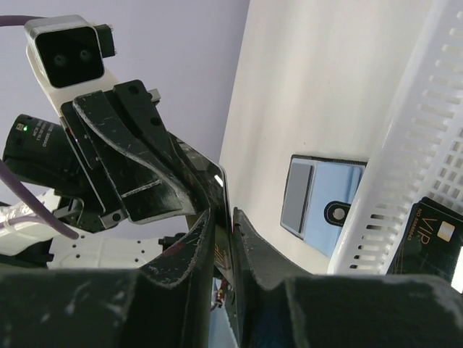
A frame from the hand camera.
Q: To head to the dark credit card near (430, 249), should the white ribbed tray near (417, 162) move down or up in the image?
[A] down [B] up
A: A
Q: Horizontally speaking, does the white ribbed tray near (417, 162) need to move left or right to be in the middle of the image?
[A] left [B] right
A: A
Q: How should the gripper move laterally to back off from the dark credit card near (430, 249): to the right or to the left?
[A] right [B] left
A: B
